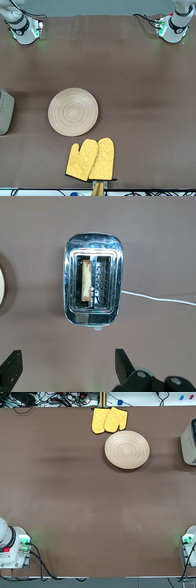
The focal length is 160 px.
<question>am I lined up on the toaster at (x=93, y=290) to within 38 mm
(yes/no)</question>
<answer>no</answer>
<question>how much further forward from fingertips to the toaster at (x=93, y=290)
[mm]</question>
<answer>265</answer>
